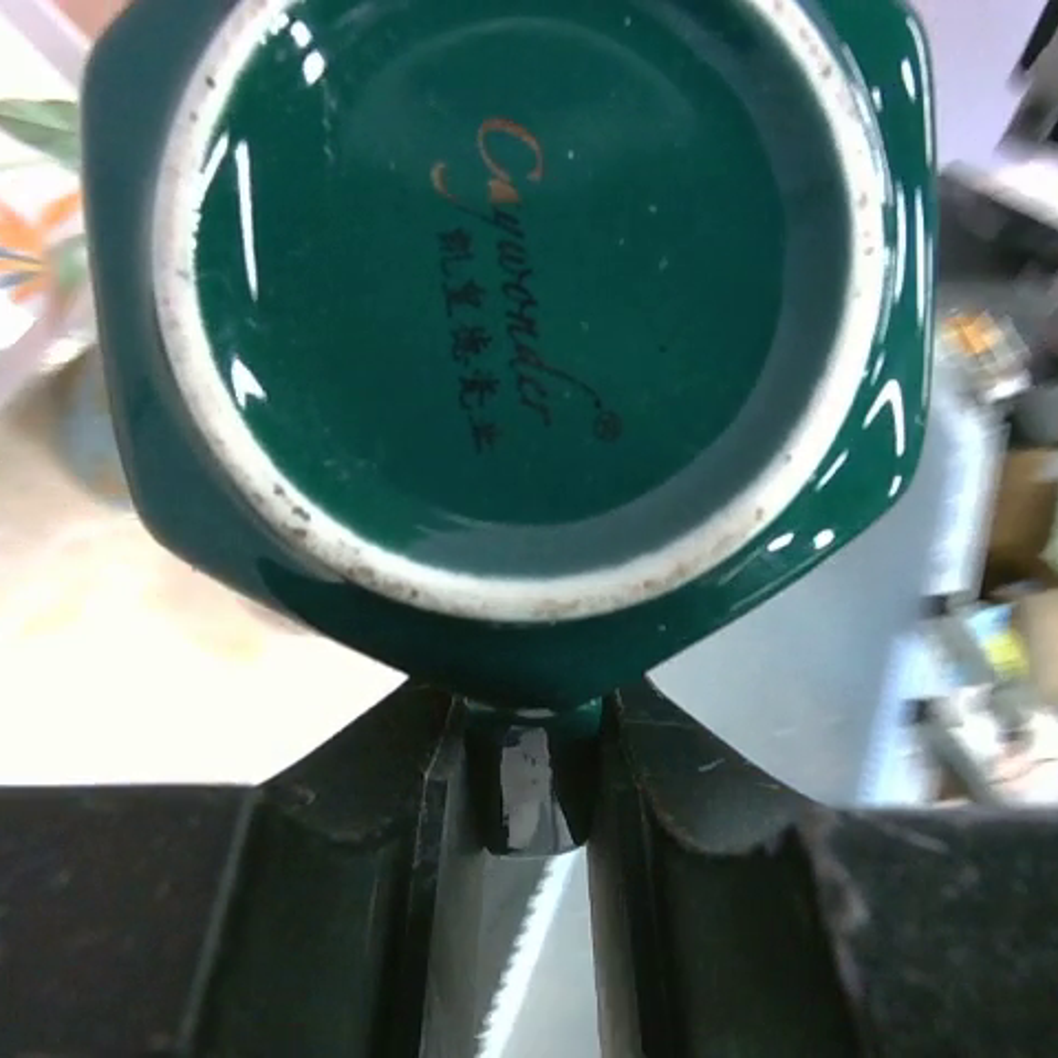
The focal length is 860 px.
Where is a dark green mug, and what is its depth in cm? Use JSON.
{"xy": [514, 309], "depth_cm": 8.5}
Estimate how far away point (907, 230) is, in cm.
8.2
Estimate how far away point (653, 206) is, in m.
0.084
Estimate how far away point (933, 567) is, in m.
0.985
